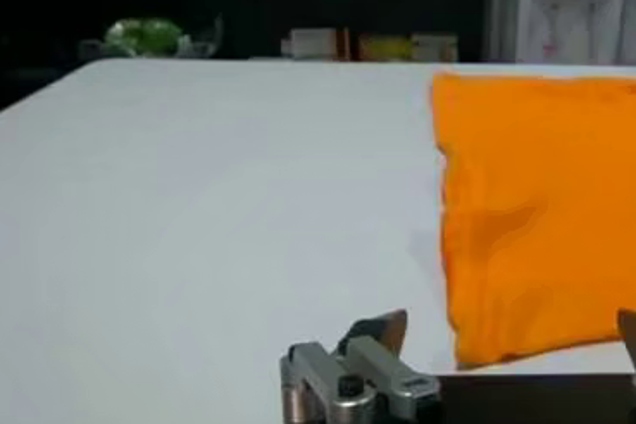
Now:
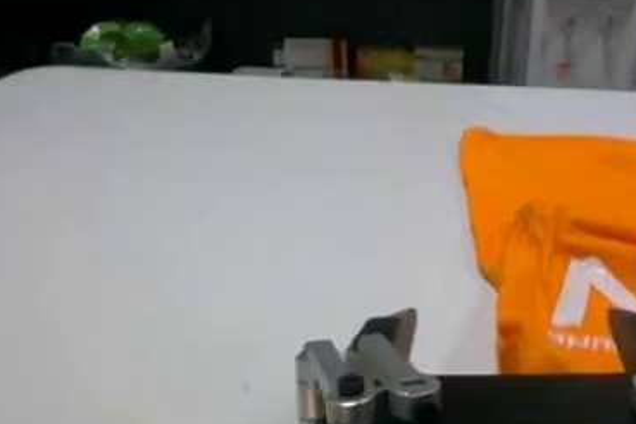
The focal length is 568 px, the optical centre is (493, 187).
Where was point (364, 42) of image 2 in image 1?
[365, 30]
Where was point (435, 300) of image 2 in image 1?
[420, 207]
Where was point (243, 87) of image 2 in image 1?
[269, 70]
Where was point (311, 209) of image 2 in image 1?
[330, 155]
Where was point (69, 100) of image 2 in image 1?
[134, 84]
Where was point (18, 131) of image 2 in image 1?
[102, 108]
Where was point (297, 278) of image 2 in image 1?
[324, 196]
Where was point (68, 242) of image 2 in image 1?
[162, 178]
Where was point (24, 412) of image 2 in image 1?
[164, 267]
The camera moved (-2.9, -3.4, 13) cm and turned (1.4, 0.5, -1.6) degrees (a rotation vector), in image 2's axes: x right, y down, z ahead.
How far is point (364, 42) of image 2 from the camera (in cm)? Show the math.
In image 1: (365, 30)
Lens distortion: small
Without the rotation = (365, 30) rotated by (-1.4, -0.5, 1.6) degrees = (365, 41)
Parallax in x = 365 - 364 = 1 px, too small to triangulate
Depth ~ 175.8 cm
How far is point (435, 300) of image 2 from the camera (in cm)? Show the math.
In image 1: (420, 207)
Lens distortion: small
Without the rotation = (420, 207) rotated by (-1.4, -0.5, 1.6) degrees = (414, 219)
Parallax in y = 219 - 300 = -81 px
Pixels from centre = 219 - 187 = 32 px
Depth = (focal length * move down - pixels from centre * move ahead) / parallax = (568 * (-3.4) - 32 * 13) / (-81) = (-1931.2 - 416) / (-81) = -2347.2 / (-81) = 29.0 cm
